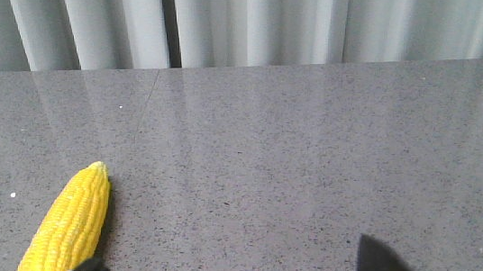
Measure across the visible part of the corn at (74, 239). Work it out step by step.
True span: about 4.8 cm
Endpoints: (42, 222), (94, 250)
Span in pixels = sqrt((94 - 42)^2 + (250 - 222)^2) = 59 px
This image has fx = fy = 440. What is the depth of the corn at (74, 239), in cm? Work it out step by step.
Depth = focal length * true span / span in pixels = 440 * 4.8 / 59 = 35.8 cm
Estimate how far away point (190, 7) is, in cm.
70.4
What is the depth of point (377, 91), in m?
0.653
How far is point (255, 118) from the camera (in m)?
0.601
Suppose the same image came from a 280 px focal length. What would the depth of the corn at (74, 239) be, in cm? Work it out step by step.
Depth = focal length * true span / span in pixels = 280 * 4.8 / 59 = 22.8 cm
